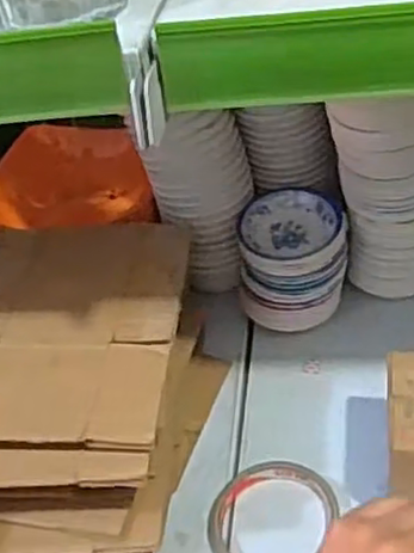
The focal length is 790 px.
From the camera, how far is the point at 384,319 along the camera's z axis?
705mm

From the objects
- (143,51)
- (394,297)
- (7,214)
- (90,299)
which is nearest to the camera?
(143,51)

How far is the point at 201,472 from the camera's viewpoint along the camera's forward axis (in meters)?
0.618

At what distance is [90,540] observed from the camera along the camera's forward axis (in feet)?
1.756

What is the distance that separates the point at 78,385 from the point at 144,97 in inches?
9.14

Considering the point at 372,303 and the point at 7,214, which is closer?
the point at 372,303

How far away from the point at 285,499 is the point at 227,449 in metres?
0.065

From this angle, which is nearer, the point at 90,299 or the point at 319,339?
the point at 90,299

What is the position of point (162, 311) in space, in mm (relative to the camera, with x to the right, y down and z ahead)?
(-31, 24, 581)

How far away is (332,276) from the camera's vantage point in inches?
26.42

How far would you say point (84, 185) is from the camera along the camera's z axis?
0.824 meters

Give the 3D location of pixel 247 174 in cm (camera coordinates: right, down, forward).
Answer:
(3.7, -9.2, 70.8)

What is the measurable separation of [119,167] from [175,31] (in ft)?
1.512

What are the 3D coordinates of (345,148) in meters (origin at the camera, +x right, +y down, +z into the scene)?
(0.114, -0.105, 0.639)

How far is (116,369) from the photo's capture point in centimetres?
54.2

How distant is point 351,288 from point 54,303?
0.271 m

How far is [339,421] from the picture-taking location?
2.088ft

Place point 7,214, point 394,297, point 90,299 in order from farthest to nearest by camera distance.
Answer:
point 7,214 → point 394,297 → point 90,299

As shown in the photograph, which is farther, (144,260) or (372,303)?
(372,303)

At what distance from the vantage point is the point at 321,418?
641mm

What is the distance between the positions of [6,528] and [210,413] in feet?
0.590

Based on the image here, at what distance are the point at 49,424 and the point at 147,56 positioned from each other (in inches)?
9.77

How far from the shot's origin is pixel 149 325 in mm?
572
